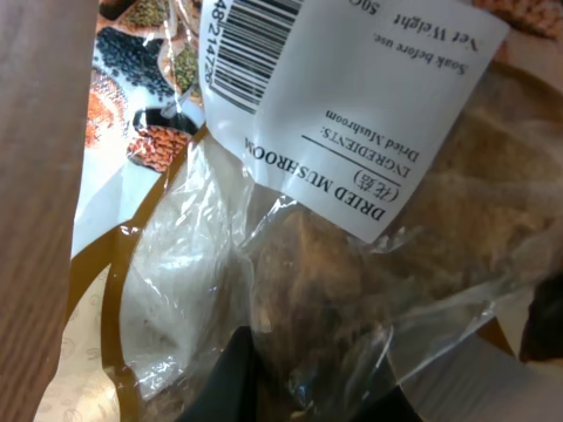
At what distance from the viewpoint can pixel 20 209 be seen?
84 millimetres

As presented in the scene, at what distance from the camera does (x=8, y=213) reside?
83 millimetres

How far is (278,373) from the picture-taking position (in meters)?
0.065

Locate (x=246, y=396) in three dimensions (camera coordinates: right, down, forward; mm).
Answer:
(-5, 29, 58)

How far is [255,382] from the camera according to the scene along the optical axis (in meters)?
0.061

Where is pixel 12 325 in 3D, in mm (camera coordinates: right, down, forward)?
(-69, 29, 94)

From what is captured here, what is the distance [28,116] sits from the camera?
78 millimetres

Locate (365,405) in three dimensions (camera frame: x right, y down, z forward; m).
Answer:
(0.012, 0.028, 0.056)

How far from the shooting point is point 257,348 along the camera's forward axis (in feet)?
0.247

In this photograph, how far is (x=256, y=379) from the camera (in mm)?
63

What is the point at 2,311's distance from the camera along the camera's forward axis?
0.092m

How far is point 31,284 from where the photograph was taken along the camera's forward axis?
9.1 centimetres
